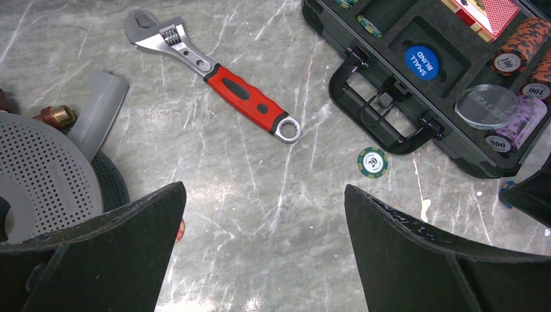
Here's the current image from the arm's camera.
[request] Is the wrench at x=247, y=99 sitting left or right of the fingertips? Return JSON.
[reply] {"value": "left"}
